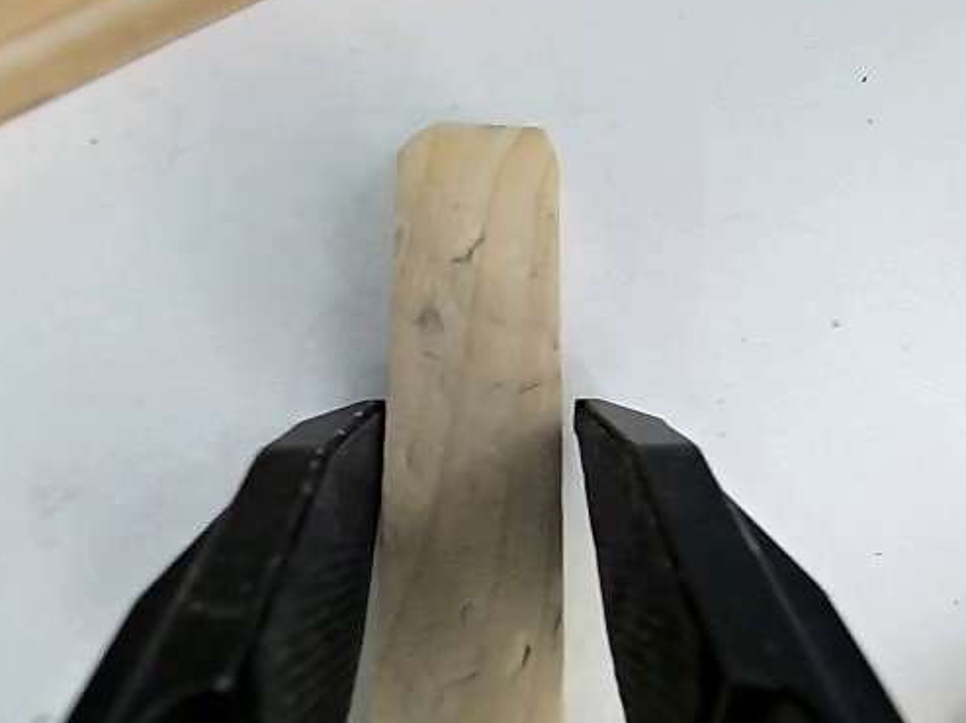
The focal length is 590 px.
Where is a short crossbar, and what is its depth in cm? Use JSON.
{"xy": [476, 243], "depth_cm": 9.3}
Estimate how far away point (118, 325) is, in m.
0.102
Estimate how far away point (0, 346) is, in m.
0.100
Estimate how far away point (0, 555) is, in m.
0.095
